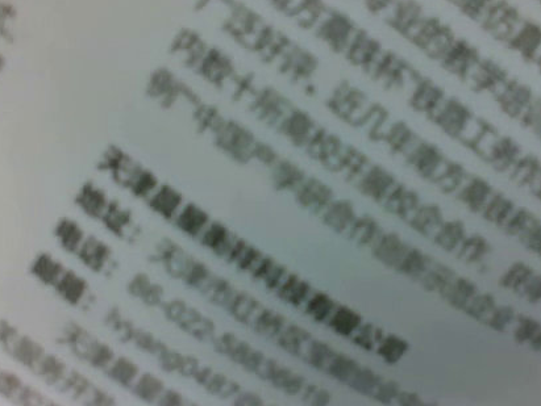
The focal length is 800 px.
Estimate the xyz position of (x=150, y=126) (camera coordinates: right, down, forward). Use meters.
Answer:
(-0.011, -0.007, 0.075)

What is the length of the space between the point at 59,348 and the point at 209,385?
16 millimetres

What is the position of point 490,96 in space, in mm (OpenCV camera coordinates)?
(21, -10, 75)

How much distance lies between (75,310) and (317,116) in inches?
1.21

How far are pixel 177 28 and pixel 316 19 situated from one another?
0.042 ft

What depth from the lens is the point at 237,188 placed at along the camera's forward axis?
0.075 m

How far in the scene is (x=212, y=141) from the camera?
74 millimetres

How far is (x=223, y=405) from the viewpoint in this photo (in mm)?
81

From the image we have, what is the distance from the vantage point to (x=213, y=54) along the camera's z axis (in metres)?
0.074

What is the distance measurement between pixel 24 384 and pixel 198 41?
39 mm

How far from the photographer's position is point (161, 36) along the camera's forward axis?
0.245 ft

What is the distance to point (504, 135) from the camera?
0.076 metres

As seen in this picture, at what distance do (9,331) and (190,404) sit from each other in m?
0.020

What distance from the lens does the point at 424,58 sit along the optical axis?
74 millimetres

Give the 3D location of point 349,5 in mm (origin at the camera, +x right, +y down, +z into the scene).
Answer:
(7, -18, 74)

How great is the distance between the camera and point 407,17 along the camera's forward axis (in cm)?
7.4

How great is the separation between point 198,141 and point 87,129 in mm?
11

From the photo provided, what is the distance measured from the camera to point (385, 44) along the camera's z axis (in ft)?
0.243
